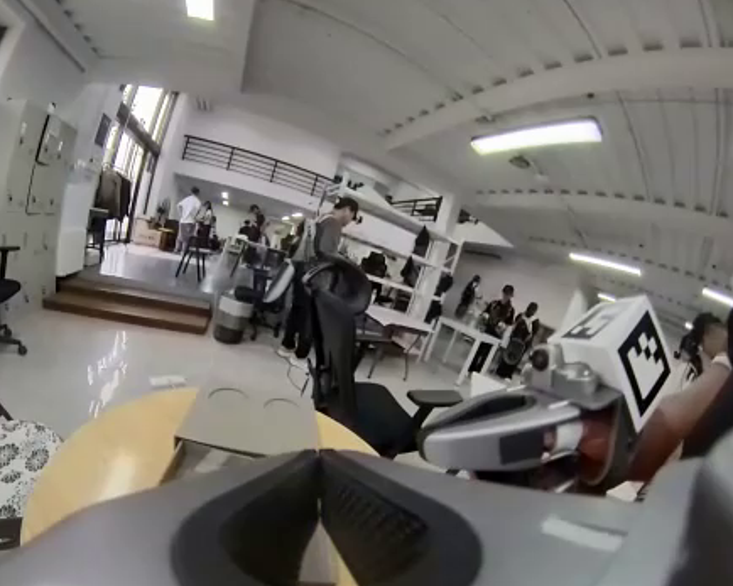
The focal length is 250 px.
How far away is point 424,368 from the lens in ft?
11.977

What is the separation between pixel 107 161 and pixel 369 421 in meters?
5.566

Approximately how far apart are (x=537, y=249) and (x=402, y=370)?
3.942 meters

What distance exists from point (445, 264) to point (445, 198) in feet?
3.476

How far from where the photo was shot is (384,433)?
98.9 cm

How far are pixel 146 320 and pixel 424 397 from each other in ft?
8.447

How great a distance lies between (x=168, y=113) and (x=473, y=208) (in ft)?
23.833

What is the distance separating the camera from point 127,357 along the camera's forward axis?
1357 mm

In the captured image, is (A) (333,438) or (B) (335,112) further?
(B) (335,112)

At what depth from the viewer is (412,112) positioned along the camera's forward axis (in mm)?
2609

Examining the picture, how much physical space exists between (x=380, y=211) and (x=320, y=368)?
2508mm

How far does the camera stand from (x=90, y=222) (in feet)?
7.652

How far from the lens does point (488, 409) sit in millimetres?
186

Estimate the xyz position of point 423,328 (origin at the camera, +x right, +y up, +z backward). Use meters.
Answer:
(0.652, -0.395, -2.937)

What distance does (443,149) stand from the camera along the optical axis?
123.32 inches

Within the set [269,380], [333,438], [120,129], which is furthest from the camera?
[120,129]

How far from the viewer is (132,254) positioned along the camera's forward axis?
3432 mm

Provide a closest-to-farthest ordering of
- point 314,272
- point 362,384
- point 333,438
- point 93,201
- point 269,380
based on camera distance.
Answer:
point 333,438
point 314,272
point 362,384
point 269,380
point 93,201

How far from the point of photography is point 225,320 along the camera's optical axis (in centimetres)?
223.3

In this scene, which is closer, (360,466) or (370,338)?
(360,466)

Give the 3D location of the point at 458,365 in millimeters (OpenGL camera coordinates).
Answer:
(1674, -1252, -4459)

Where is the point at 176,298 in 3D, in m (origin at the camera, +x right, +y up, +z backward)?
(-2.156, -0.003, -2.418)
